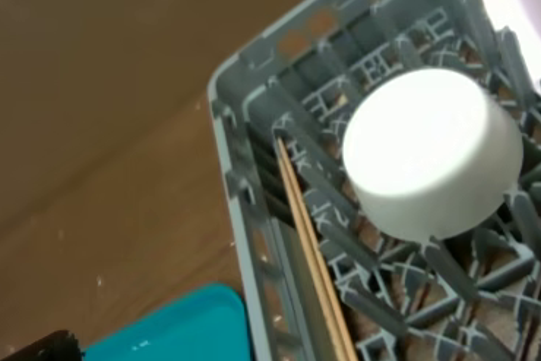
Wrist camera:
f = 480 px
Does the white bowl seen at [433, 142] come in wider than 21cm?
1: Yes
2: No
2
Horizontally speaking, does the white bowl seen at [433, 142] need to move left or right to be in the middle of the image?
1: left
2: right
1
